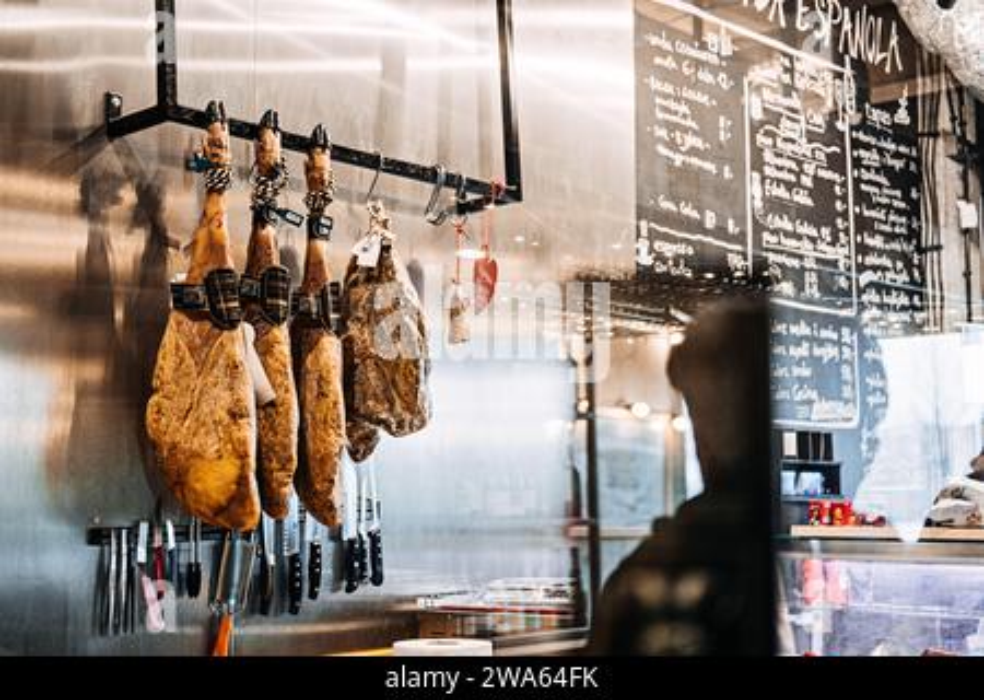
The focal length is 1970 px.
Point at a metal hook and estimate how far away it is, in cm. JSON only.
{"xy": [436, 197], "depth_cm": 431.7}
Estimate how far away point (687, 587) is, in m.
3.035
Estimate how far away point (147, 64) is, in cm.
380.1
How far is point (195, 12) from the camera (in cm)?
393.9
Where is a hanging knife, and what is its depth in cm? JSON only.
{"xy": [350, 526], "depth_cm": 406.2}
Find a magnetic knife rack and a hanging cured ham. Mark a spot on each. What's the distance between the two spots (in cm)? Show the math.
Magnetic knife rack: at (180, 534), depth ≈ 371.7 cm
Hanging cured ham: at (208, 370), depth ≈ 351.5 cm
Gap in the image plane ≈ 32.3 cm
Depth gap = 371.7 - 351.5 = 20.2 cm
Straight-line distance = sqrt(gap in the image plane^2 + depth gap^2) = sqrt(32.3^2 + 20.2^2) = 38.1 cm
